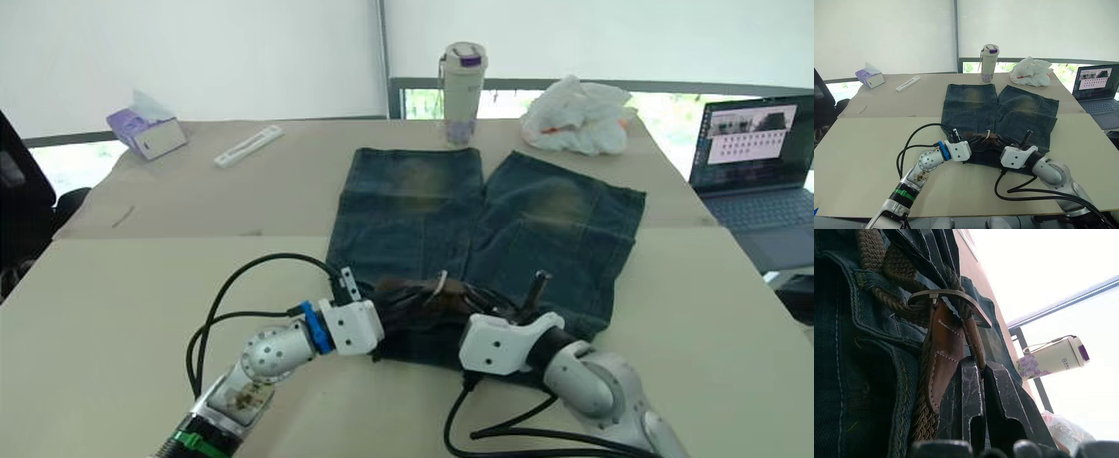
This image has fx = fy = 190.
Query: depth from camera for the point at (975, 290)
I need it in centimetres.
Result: 45.4 centimetres
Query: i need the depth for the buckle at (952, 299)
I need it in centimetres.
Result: 10.4 centimetres
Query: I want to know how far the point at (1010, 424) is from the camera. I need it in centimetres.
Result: 6.0 centimetres
